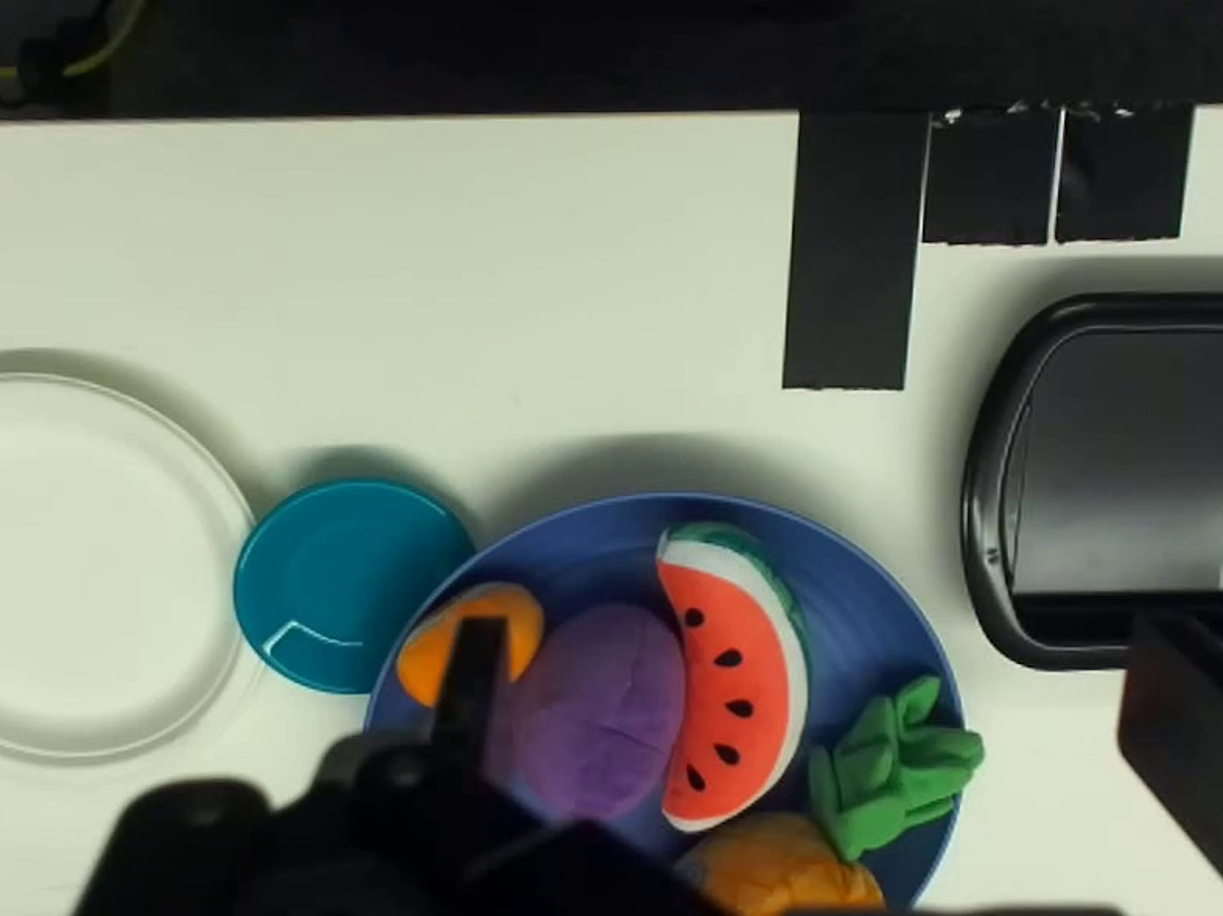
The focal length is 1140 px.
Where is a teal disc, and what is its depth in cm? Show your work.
Pixel: (347, 579)
Edges: (270, 666), (405, 485)
Apparent size = √((405 − 270)² + (666 − 485)²) = 226 px
Physical size ≈ 9.6 cm
Distance = focal length × physical size ÷ apparent size = 1140 × 9.6 ÷ 226 = 48.4 cm
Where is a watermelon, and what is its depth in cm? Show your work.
Pixel: (719, 695)
Edges: (687, 679), (808, 677)
Apparent size = √((808 − 687)² + (679 − 677)²) = 121 px
Physical size ≈ 4.7 cm
Distance = focal length × physical size ÷ apparent size = 1140 × 4.7 ÷ 121 = 44.3 cm
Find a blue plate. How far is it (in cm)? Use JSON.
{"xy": [867, 618], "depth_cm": 48.1}
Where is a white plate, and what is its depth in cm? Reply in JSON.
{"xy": [44, 571], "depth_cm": 47.5}
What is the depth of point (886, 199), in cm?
44.4
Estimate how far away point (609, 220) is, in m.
0.445
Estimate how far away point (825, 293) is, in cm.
45.4
